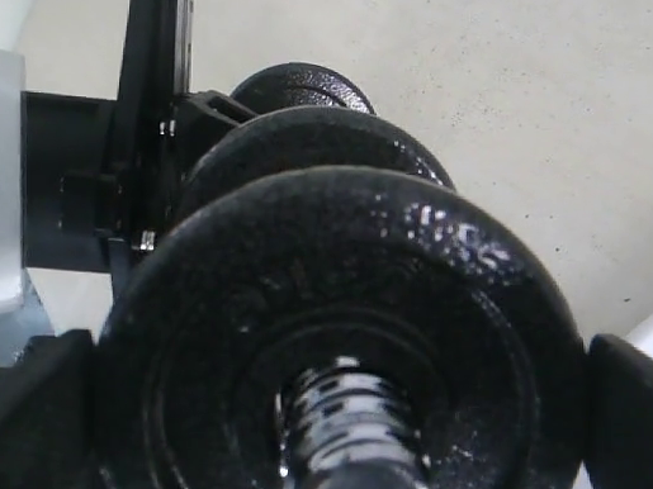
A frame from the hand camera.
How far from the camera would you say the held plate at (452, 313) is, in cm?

9.2

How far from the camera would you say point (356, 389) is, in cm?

9.2

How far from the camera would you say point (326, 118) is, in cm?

14.5

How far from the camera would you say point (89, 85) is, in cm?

66.2

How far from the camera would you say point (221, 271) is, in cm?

9.1

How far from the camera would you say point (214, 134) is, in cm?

20.0

